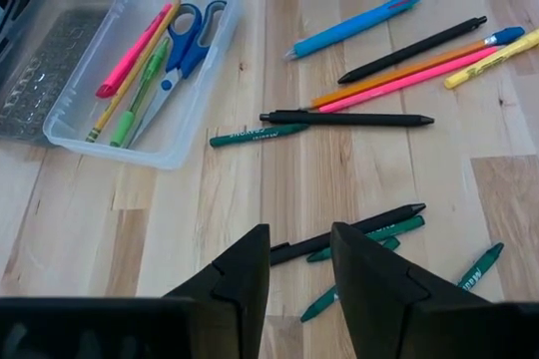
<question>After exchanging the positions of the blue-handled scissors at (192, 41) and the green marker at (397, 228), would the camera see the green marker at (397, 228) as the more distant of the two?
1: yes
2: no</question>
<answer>1</answer>
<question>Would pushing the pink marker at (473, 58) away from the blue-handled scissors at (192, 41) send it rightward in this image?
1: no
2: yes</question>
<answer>2</answer>
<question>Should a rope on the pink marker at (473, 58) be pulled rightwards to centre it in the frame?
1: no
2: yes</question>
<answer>1</answer>
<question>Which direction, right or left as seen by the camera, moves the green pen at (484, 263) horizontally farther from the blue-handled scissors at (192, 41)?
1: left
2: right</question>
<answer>2</answer>
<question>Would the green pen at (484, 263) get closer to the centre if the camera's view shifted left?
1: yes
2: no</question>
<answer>2</answer>
